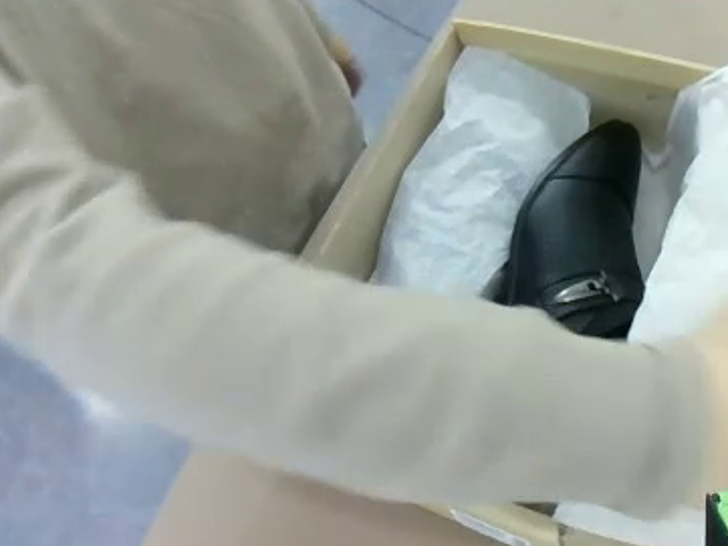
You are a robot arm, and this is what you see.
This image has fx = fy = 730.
From the camera's point of view, how much farther is the spot at column 472, row 25 than the spot at column 253, row 365? Tell me briefly.
=> 25.2 centimetres farther.
What distance is the spot at column 545, row 309 from the camera at? Answer in a sentence.
=> I'd say 42.5 centimetres.
Find the distance between the spot at column 273, row 281 and the camera. Tell me briefly.
=> Roughly 29.1 centimetres.
In the actual world, the spot at column 507, row 97 is how far from the spot at column 472, row 25? Answer in a sentence.
=> The distance is about 6.3 centimetres.
Which is at less depth: the spot at column 208, row 490 or the spot at column 349, row 381? Tell me briefly.
=> Looks like the spot at column 349, row 381.
I'd like the distance from the camera to the spot at column 507, row 97. Tell me briefly.
=> Roughly 53.4 centimetres from the viewpoint.
Estimate how far the spot at column 208, row 490 lies from the spot at column 545, row 309 in the physical scene. Tell me briefly.
=> roughly 30.2 centimetres
